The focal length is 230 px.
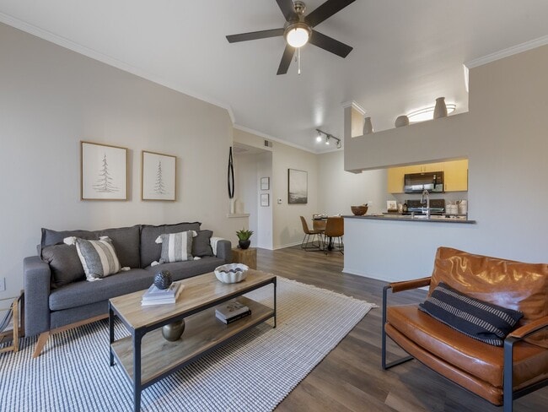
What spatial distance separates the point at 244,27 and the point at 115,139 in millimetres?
1959

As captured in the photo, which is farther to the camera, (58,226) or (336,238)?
(336,238)

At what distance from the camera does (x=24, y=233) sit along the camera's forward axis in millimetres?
2174

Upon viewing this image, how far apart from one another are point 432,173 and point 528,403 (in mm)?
4614

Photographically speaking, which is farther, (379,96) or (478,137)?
(379,96)

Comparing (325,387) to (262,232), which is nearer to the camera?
(325,387)

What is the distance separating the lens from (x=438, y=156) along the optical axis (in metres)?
2.98

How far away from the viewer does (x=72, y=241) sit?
2.12 metres

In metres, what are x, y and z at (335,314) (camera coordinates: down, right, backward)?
(1.14, 0.65, -2.38)

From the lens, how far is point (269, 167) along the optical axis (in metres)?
5.66

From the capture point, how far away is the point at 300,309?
2.48 m

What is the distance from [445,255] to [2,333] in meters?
3.63

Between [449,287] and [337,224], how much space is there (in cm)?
354

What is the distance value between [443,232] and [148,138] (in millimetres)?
4067

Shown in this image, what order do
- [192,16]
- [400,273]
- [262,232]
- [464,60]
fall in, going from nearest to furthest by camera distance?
1. [192,16]
2. [464,60]
3. [400,273]
4. [262,232]

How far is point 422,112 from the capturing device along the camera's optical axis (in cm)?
395

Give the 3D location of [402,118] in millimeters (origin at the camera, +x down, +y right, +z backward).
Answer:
(-1299, 1914, -3357)

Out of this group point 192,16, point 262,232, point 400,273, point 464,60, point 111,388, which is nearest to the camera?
point 111,388

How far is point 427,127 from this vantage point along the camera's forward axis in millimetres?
3088

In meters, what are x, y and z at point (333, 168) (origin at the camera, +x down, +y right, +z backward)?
(-1.12, 1.77, -6.73)

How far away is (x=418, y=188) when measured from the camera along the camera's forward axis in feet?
17.0

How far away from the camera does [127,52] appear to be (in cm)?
255

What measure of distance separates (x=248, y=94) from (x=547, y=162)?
3.65m
